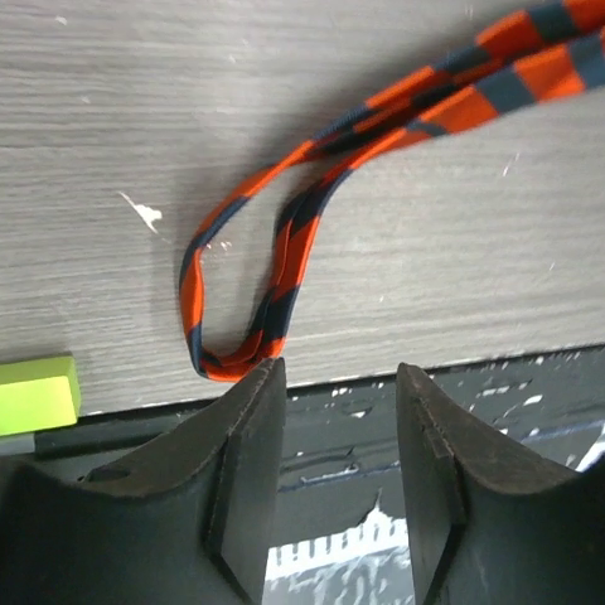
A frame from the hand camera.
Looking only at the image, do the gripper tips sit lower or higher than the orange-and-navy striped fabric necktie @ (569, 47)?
lower
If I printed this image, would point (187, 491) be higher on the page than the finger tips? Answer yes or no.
no
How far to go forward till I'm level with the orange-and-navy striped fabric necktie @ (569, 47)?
about 7.5 in
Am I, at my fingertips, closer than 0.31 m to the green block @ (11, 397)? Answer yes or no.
yes
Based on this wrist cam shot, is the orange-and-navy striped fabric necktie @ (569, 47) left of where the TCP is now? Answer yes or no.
no
